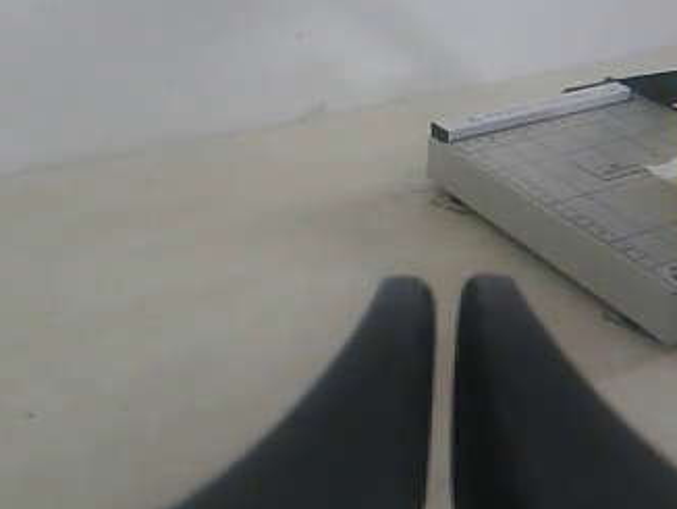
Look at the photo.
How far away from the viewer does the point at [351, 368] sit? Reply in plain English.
Close to 9.5 centimetres.
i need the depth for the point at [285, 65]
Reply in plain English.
Roughly 74.0 centimetres.
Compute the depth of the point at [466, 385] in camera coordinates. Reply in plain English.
I'd say 10.3 centimetres.
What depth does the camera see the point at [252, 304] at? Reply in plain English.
It's about 54.8 centimetres away.
